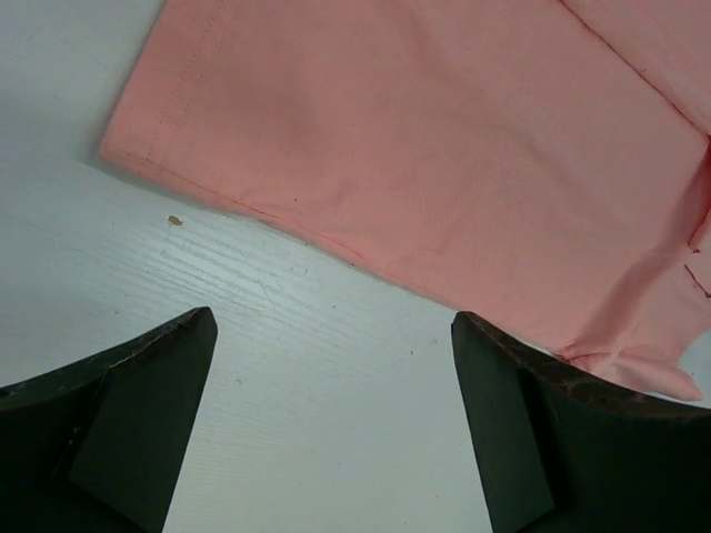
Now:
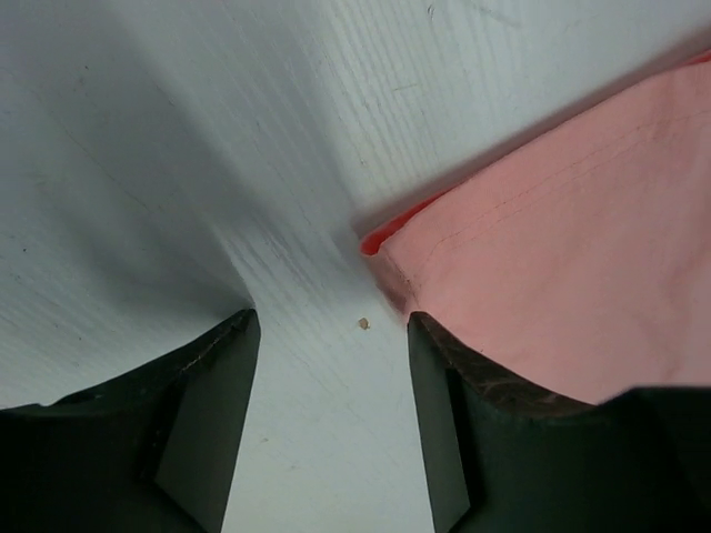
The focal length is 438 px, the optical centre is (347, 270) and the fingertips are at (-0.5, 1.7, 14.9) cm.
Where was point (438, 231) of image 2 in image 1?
[147, 117]
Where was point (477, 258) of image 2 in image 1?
[207, 124]
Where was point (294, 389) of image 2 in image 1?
[171, 301]
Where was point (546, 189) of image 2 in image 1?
[209, 46]
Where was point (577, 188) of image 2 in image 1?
[236, 34]
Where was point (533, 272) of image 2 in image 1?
[274, 114]
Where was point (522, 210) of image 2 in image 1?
[207, 71]
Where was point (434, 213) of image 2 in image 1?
[130, 105]
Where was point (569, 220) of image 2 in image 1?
[259, 59]
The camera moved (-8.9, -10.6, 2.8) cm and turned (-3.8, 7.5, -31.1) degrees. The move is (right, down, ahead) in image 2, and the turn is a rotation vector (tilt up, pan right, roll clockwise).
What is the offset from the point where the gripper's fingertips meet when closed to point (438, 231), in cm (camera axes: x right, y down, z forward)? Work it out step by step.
Same point in image 1: (147, 117)
Lens distortion: small
Corrected for the turn = (147, 117) rotated by (3.8, -7.5, 31.1) degrees = (197, -31)
Disparity in y = -31 − 231 = -262 px
Pixels from centre = -31 − 270 = -301 px
Depth = (focal length × move down − pixels from centre × move ahead) / disparity = (438 × (-10.6) − (-301) × 2.8) / (-262) = (-4642.8 − (-842.8)) / (-262) = -3800 / (-262) = 14.5 cm
Right of the camera = (x − centre x) × depth / focal length = (438 − 347) × 14.5 / 438 = 3.0 cm
Down from the camera = (y − centre y) × depth / focal length = (231 − 270) × 14.5 / 438 = -1.3 cm
From the fingertips = (right, down, depth) − fingertips = (3.0, -1.3, 14.5) − (-0.5, 1.7, 14.9) = (3.5, -3.0, -0.4) cm
Between the fingers? no
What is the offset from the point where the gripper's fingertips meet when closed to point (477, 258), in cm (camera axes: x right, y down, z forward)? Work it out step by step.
Same point in image 1: (207, 124)
Lens distortion: small
Corrected for the turn = (207, 124) rotated by (3.8, -7.5, 31.1) degrees = (251, 14)
Disparity in y = 14 − 258 = -244 px
Pixels from centre = 14 − 270 = -256 px
Depth = (focal length × move down − pixels from centre × move ahead) / disparity = (438 × (-10.6) − (-256) × 2.8) / (-244) = (-4642.8 − (-716.8)) / (-244) = -3926 / (-244) = 16.1 cm
Right of the camera = (x − centre x) × depth / focal length = (477 − 347) × 16.1 / 438 = 4.8 cm
Down from the camera = (y − centre y) × depth / focal length = (258 − 270) × 16.1 / 438 = -0.4 cm
From the fingertips = (right, down, depth) − fingertips = (4.8, -0.4, 16.1) − (-0.5, 1.7, 14.9) = (5.3, -2.1, 1.2) cm
Between the fingers? no
